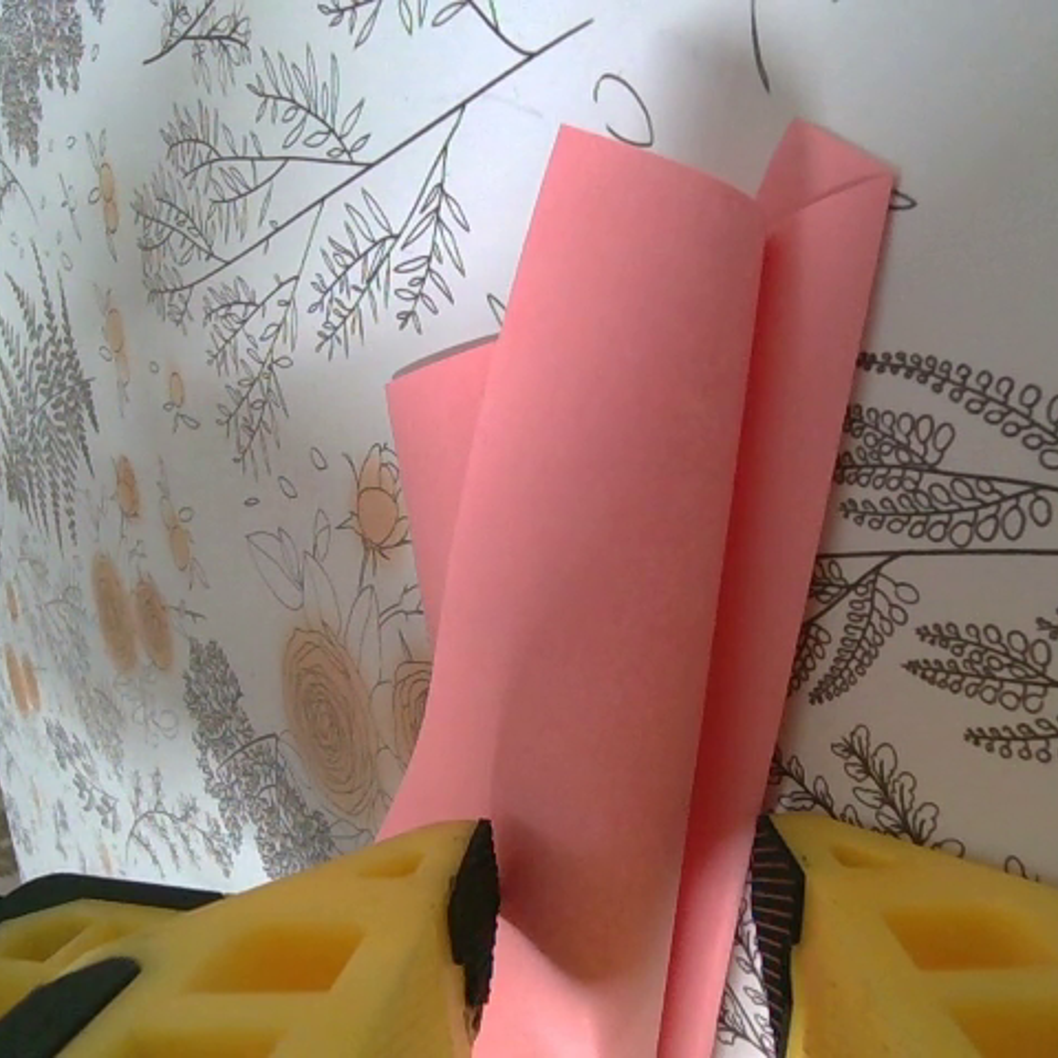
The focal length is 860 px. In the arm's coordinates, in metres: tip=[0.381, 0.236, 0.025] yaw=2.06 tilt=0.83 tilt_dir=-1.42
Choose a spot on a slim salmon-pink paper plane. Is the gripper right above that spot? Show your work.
Slim salmon-pink paper plane: at (618, 463)
Spot straight below the gripper: (631, 854)
Error right in the image ~ -0.001 m
Error up in the image ~ 0.043 m
Image right, in the arm's axes = (cos(yaw), sin(yaw)) = (cos(2.06), sin(2.06)) = (-0.470, 0.883)
Image up, in the arm's axes = (-sin(yaw), cos(yaw)) = (-0.883, -0.470)
Move = error right * image right + error up * image up = -0.001 * (-0.470, 0.883) + 0.043 * (-0.883, -0.470) = (-0.037, -0.021) m
Target = tip + move = (0.381, 0.236) + (-0.037, -0.021) = (0.344, 0.215) m
Distance to move = sqrt((-0.037)**2 + (-0.021)**2) = 0.043 m
Lined up (within 0.02 m)? 0.043 >= 0.02, so no
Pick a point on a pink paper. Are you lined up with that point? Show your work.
Pink paper: at (578, 607)
Spot straight below the gripper: (631, 854)
Error right in the image ~ -0.006 m
Error up in the image ~ 0.028 m
Image right, in the arm's axes = (cos(yaw), sin(yaw)) = (cos(2.06), sin(2.06)) = (-0.470, 0.883)
Image up, in the arm's axes = (-sin(yaw), cos(yaw)) = (-0.883, -0.470)
Move = error right * image right + error up * image up = -0.006 * (-0.470, 0.883) + 0.028 * (-0.883, -0.470) = (-0.022, -0.018) m
Target = tip + move = (0.381, 0.236) + (-0.022, -0.018) = (0.359, 0.218) m
Distance to move = sqrt((-0.022)**2 + (-0.018)**2) = 0.028 m
Lined up (within 0.02 m)? 0.028 >= 0.02, so no
